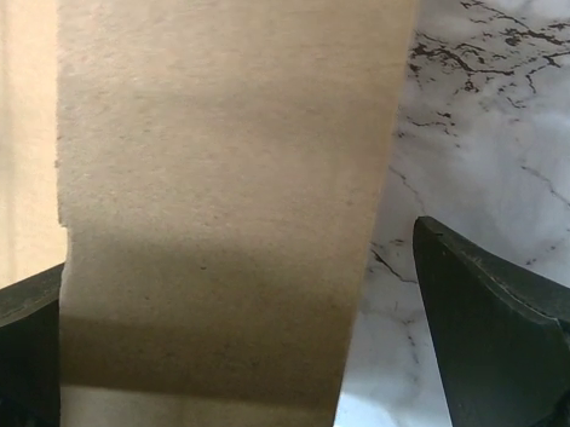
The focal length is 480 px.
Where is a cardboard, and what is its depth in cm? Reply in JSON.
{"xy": [237, 7], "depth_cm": 6.2}
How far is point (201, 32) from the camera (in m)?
0.063
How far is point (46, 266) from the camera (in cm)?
20.3
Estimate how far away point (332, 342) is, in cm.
7.8
